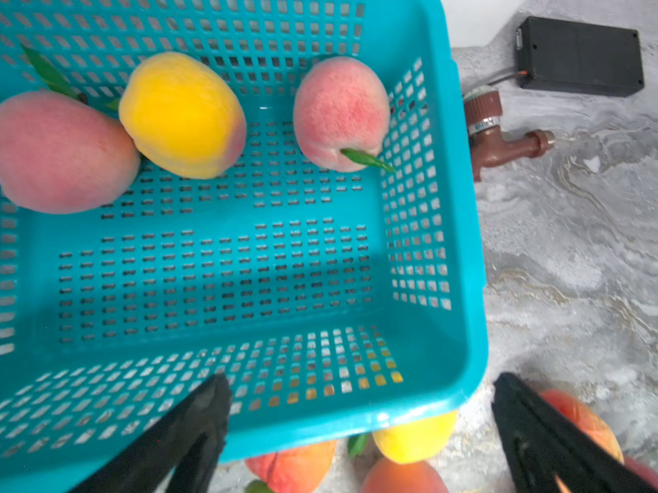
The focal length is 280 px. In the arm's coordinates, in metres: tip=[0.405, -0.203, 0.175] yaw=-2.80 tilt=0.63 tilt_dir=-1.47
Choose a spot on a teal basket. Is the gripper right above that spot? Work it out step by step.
Teal basket: at (416, 239)
Where the gripper would land: (334, 319)
Gap right in the image ≈ 0.059 m
Gap up in the image ≈ 0.063 m
Image right, in the arm's axes = (cos(yaw), sin(yaw)) = (cos(-2.80), sin(-2.80)) = (-0.942, -0.335)
Image up, in the arm's axes = (-sin(yaw), cos(yaw)) = (0.335, -0.942)
Move = gap right × image right + gap up × image up = 0.059 × (-0.942, -0.335) + 0.063 × (0.335, -0.942) = (-0.034, -0.079) m
New position = tip + move = (0.405, -0.203) + (-0.034, -0.079) = (0.371, -0.282) m
Distance to move = √((-0.034)² + (-0.079)²) = 0.086 m
Lined up (within 0.02 m)? 0.086 ≥ 0.02, so no
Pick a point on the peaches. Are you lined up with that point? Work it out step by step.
Peaches: at (180, 115)
Where the gripper would land: (334, 319)
Gap right in the image ≈ -0.102 m
Gap up in the image ≈ 0.130 m
Image right, in the arm's axes = (cos(yaw), sin(yaw)) = (cos(-2.80), sin(-2.80)) = (-0.942, -0.335)
Image up, in the arm's axes = (-sin(yaw), cos(yaw)) = (0.335, -0.942)
Move = gap right × image right + gap up × image up = -0.102 × (-0.942, -0.335) + 0.130 × (0.335, -0.942) = (0.140, -0.088) m
New position = tip + move = (0.405, -0.203) + (0.140, -0.088) = (0.545, -0.291) m
Distance to move = √(0.140² + (-0.088)²) = 0.165 m
Lined up (within 0.02 m)? 0.165 ≥ 0.02, so no
